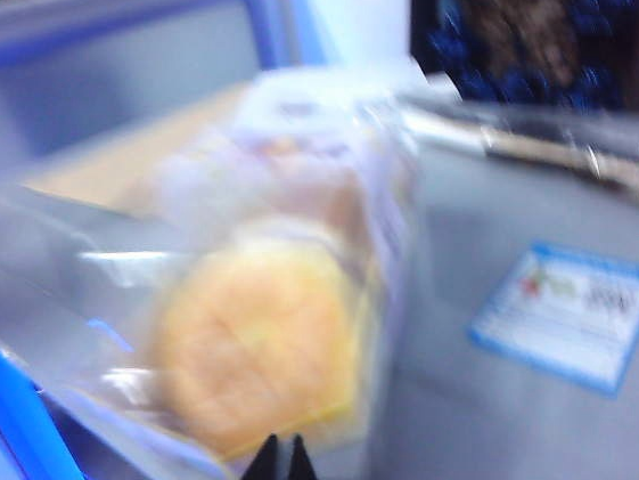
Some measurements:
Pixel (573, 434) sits 137 millimetres from the camera.
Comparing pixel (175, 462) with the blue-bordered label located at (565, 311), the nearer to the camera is pixel (175, 462).
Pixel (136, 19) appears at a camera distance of 584 millimetres.
